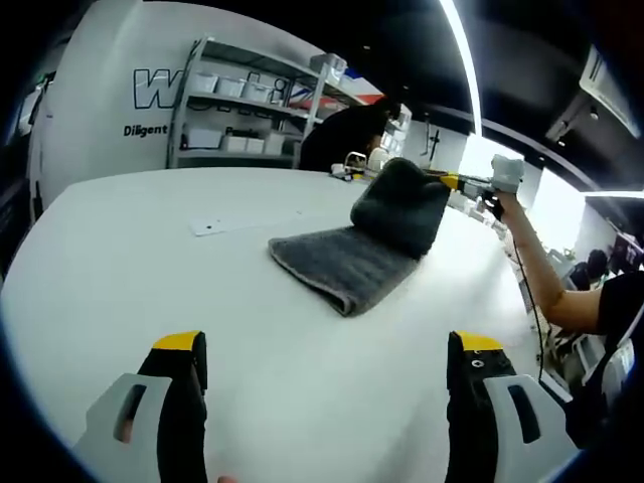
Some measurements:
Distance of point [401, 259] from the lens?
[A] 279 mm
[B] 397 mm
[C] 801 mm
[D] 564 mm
[B] 397 mm
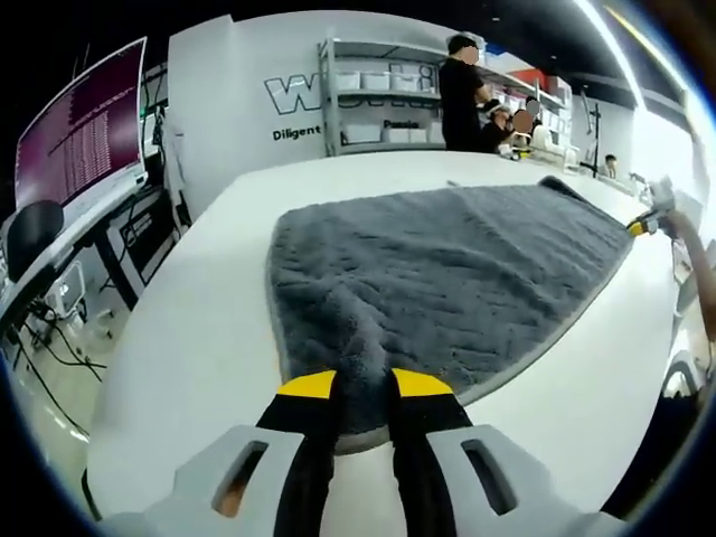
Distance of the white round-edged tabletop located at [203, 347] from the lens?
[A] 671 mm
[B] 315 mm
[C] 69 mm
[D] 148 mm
[D] 148 mm
